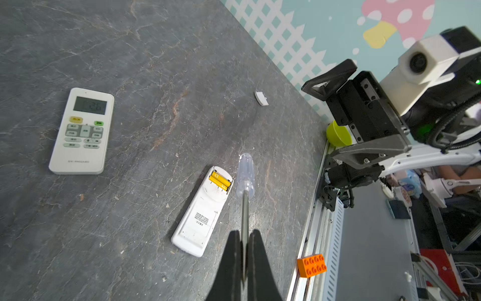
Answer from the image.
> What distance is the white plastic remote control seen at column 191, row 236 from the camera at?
The white plastic remote control seen at column 191, row 236 sits about 10 inches away.
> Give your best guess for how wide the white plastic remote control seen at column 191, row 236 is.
2 inches
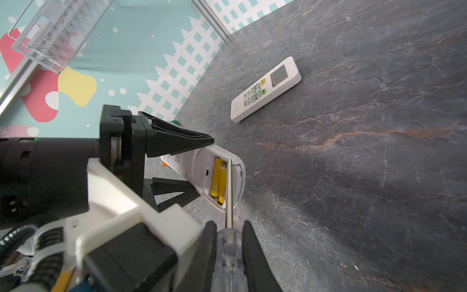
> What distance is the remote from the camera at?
The remote sits about 10 inches away.
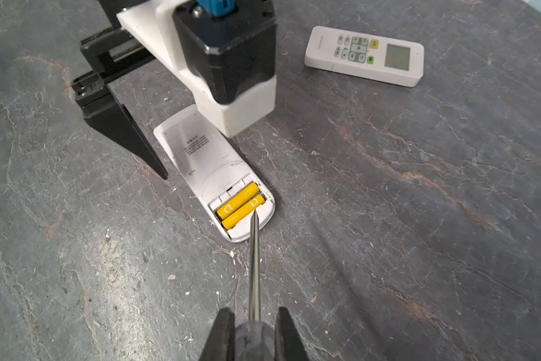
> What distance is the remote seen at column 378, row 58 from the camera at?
The remote seen at column 378, row 58 sits about 12 inches away.
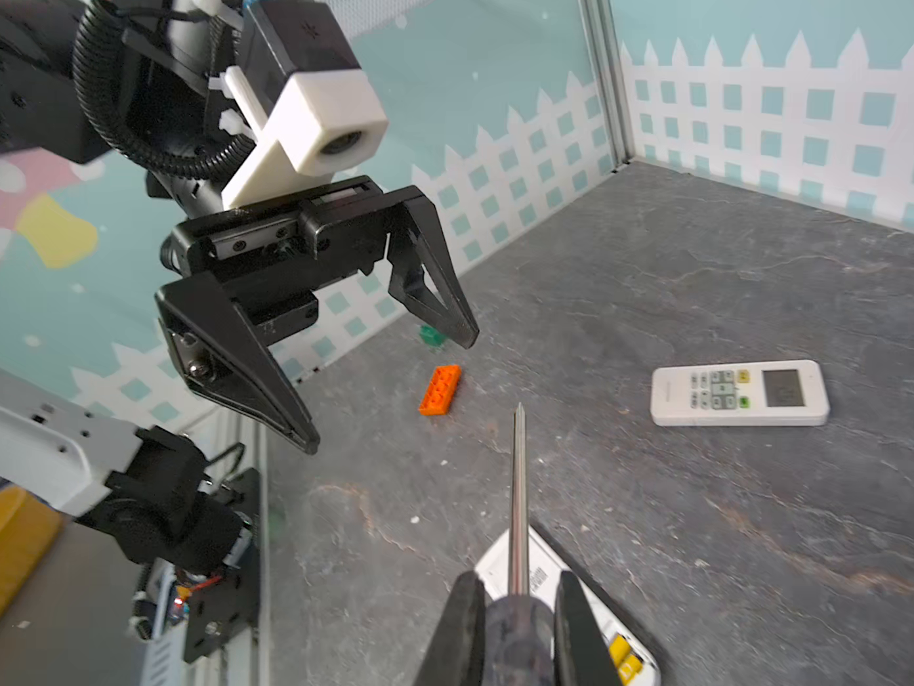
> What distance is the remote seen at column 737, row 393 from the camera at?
The remote seen at column 737, row 393 sits about 15 inches away.
